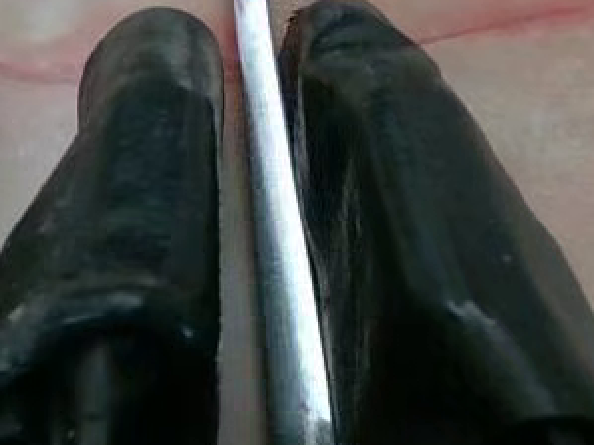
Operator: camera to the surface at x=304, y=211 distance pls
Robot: Approx. 9.3 cm.
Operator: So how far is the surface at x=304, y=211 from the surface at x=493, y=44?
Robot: Approx. 4.4 cm.
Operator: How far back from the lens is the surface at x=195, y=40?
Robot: Approx. 9.4 cm.
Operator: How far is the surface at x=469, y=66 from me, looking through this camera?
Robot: Approx. 11.4 cm.
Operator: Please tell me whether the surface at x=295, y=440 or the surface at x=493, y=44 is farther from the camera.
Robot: The surface at x=493, y=44.
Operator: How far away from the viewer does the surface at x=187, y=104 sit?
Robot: Approx. 7.6 cm.
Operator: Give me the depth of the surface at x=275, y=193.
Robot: Approx. 9.8 cm.
